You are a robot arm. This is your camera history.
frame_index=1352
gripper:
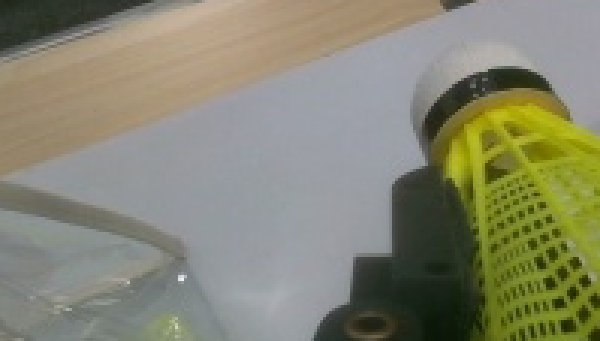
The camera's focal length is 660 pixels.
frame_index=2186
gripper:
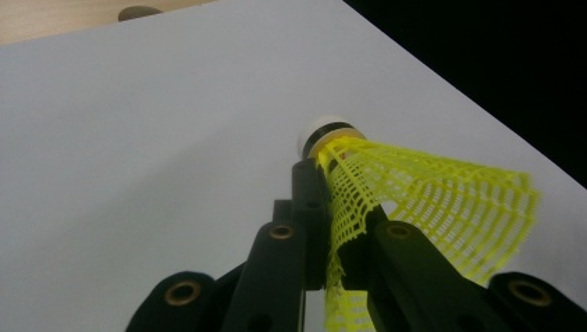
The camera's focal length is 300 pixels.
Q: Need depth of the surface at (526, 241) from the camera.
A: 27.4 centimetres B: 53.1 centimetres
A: A
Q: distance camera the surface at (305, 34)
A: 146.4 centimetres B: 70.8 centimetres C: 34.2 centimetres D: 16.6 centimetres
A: C
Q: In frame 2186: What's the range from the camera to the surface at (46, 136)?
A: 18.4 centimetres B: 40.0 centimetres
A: A
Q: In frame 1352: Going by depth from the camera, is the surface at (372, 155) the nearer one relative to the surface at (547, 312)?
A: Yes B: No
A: B
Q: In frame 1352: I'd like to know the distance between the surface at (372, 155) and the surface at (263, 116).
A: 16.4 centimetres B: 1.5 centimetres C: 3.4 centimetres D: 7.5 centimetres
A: D
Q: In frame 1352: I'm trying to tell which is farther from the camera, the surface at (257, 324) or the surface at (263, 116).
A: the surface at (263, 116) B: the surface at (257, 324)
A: A
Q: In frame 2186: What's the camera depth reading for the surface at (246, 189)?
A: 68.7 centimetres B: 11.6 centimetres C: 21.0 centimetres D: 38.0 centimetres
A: C
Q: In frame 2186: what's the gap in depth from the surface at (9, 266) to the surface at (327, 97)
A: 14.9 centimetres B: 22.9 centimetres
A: A
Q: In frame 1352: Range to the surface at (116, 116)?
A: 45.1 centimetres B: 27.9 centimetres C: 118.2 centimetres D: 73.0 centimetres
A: A
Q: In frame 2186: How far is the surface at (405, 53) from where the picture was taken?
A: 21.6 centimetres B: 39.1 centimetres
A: B
